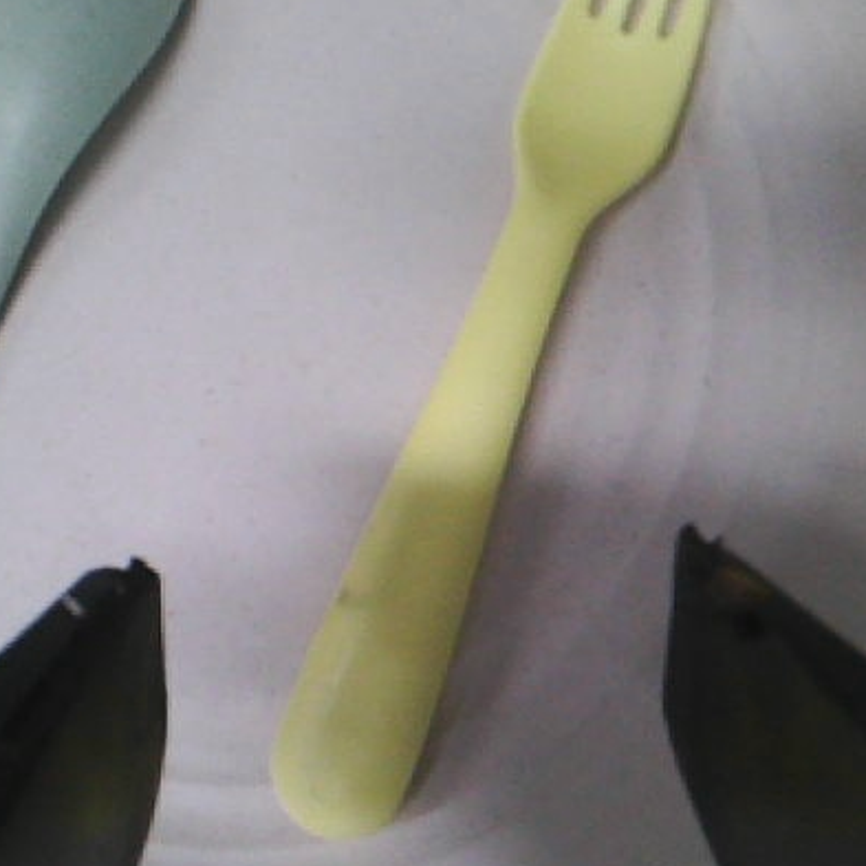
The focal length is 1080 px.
Q: left or right to line up w/ the plate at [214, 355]?
[A] right
[B] left
A: B
Q: left or right to line up w/ the small pale-yellow plastic fork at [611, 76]?
[A] left
[B] right
A: B
Q: left or right to line up w/ the spoon?
[A] left
[B] right
A: A
Q: How far is the spoon from where the picture was taken?
[A] 4.5 inches
[B] 7.3 inches
A: B
Q: How far in front of the end effector tip, along its axis, is the plate?
[A] 1.7 inches
[B] 3.1 inches
A: B
Q: How far is the small pale-yellow plastic fork beyond where the jaws currently end, along the gripper axis?
[A] 4.8 inches
[B] 3.4 inches
A: B
